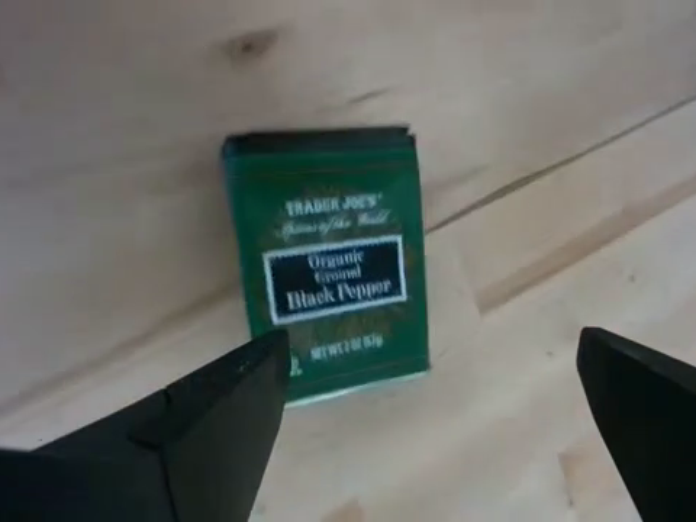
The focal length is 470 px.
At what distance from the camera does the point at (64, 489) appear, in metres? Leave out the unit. 0.046
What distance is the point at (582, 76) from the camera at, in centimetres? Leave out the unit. 18.9
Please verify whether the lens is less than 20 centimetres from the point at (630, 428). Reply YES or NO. YES
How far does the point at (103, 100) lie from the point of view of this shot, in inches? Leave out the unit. 5.8
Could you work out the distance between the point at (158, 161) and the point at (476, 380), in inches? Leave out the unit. 5.8
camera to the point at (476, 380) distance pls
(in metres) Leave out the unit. 0.199
